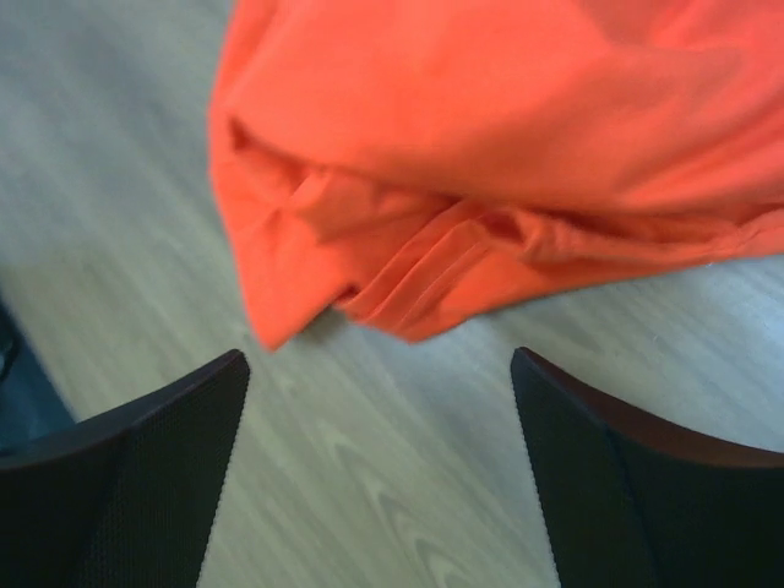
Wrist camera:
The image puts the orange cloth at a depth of 17.3 centimetres.
